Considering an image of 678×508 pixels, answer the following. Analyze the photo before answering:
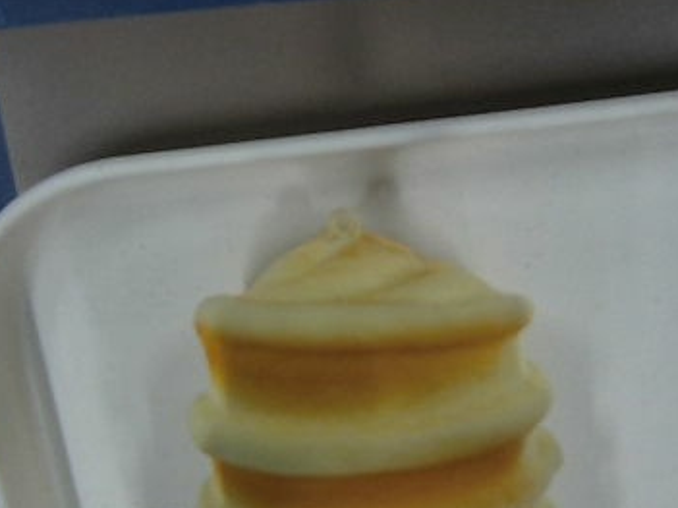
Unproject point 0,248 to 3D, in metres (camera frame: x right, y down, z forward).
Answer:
(-0.060, -0.001, 0.164)

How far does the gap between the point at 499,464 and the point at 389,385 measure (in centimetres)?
2.4

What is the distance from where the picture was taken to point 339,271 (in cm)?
15.4

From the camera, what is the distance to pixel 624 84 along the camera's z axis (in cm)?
16.7

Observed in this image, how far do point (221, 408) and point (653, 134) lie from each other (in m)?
0.095

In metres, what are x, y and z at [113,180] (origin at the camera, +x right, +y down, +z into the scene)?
(-0.041, -0.013, 0.165)

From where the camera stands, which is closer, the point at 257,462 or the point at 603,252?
the point at 257,462

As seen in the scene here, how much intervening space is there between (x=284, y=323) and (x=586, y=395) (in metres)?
0.076

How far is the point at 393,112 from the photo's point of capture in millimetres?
168

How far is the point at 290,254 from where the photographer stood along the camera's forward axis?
0.169 meters

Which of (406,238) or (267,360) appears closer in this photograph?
(267,360)

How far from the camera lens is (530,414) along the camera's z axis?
5.88 inches

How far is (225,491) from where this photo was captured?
15.4 centimetres

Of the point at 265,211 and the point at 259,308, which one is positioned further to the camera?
the point at 265,211

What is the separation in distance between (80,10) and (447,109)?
2.72 inches

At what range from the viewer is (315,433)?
0.142 m

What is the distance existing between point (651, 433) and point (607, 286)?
0.035m

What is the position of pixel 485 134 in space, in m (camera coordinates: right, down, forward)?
(0.028, -0.023, 0.167)

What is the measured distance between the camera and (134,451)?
0.615 feet

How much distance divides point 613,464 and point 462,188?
7.0cm

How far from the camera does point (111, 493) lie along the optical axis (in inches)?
7.49
